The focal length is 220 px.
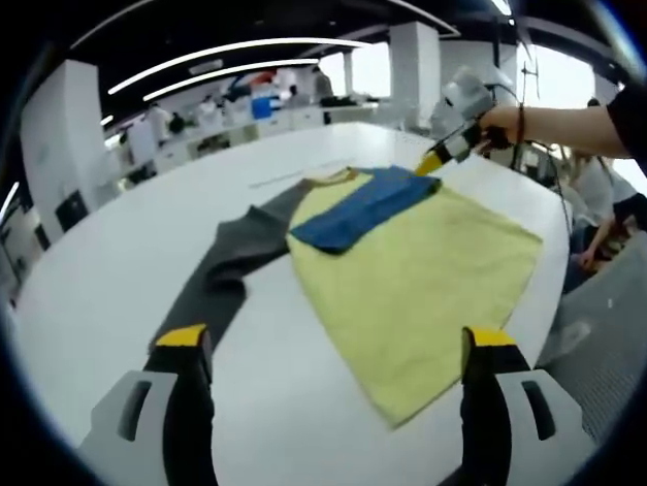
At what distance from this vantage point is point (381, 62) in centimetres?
369.4

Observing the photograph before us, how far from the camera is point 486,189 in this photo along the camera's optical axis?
390 millimetres

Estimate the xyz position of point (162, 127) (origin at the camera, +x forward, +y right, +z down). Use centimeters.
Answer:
(282.3, -303.1, -209.9)

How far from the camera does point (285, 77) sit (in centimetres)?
481.6

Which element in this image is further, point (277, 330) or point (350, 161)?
point (350, 161)

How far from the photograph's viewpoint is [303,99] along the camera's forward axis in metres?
4.044

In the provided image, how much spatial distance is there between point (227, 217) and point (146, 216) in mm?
311

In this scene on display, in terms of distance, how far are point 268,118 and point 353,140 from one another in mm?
1705

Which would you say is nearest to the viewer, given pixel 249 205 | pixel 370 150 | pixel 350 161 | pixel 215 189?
pixel 249 205

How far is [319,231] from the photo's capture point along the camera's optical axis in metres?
0.296

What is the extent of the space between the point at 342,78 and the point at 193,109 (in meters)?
4.202

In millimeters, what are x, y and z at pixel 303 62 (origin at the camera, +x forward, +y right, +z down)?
(4712, -644, -5164)

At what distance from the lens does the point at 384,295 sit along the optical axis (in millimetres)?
214

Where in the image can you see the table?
(109,273)

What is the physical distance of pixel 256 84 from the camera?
4.669 metres

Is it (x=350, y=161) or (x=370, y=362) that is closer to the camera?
(x=370, y=362)

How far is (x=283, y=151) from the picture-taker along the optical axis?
699 mm

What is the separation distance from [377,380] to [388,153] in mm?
612
